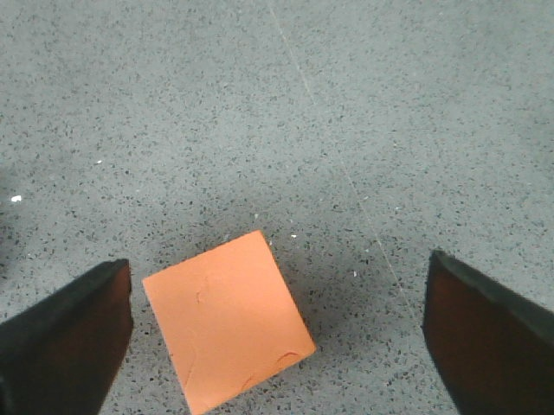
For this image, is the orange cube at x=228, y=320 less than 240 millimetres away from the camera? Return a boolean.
True

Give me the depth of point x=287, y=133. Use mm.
305 millimetres

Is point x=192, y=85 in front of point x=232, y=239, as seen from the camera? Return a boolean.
False

